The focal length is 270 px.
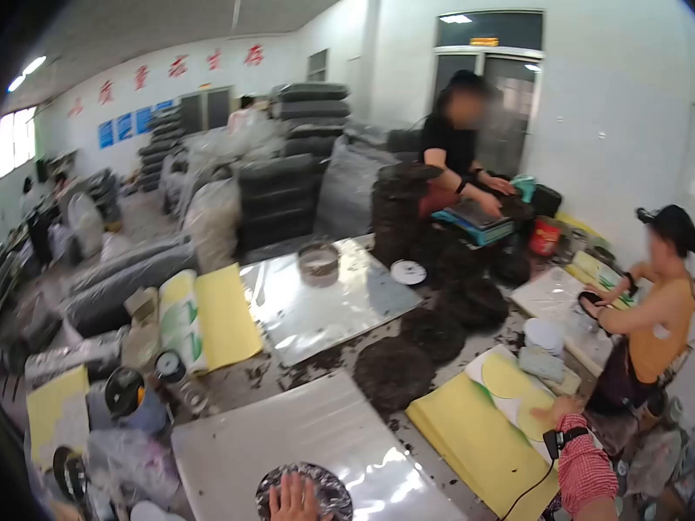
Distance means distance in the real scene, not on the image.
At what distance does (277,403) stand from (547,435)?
2.050 feet

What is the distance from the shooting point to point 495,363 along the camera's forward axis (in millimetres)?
604

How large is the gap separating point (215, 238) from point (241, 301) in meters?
1.143

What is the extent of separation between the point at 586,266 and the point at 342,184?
1.928m

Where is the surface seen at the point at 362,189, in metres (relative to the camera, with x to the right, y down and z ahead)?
(0.110, -0.564, 2.086)

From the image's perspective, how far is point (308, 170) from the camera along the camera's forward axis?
96.07 inches

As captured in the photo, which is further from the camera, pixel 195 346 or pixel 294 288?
pixel 294 288

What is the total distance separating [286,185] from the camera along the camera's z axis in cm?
246.3

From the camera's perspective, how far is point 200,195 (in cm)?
191.0

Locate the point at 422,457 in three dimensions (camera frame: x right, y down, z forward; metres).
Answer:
(0.160, 0.449, 0.471)

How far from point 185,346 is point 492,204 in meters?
1.270

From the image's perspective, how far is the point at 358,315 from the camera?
838 mm

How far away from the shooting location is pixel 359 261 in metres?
1.082

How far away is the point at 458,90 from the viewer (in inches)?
46.63

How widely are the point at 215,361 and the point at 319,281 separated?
18.49 inches

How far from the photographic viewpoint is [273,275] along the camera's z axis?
1.004 m

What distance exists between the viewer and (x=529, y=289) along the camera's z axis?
927mm

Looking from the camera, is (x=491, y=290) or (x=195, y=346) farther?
(x=491, y=290)

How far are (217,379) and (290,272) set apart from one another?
1.674 feet

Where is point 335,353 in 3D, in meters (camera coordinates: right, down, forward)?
(-0.037, 0.262, 0.728)
